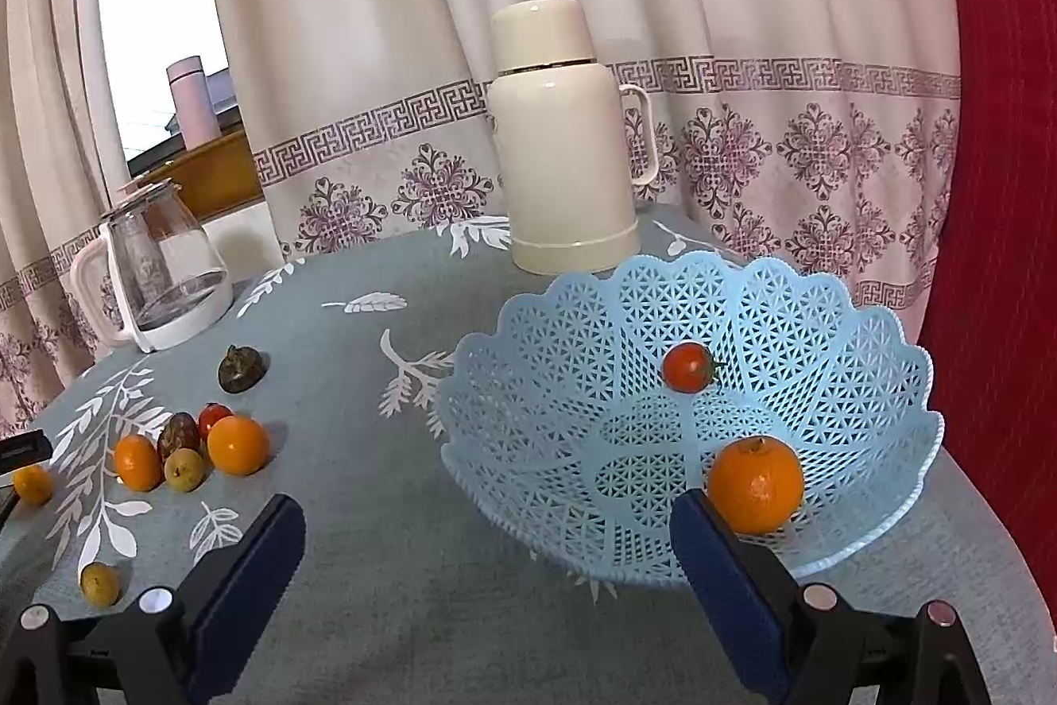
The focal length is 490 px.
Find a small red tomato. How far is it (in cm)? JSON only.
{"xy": [688, 365], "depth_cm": 23.9}
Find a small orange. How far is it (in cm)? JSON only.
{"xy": [754, 476], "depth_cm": 15.6}
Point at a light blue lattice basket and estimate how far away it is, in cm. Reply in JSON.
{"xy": [569, 444], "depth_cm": 23.6}
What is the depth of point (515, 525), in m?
0.140
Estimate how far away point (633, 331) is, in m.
0.277
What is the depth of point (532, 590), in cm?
17.4
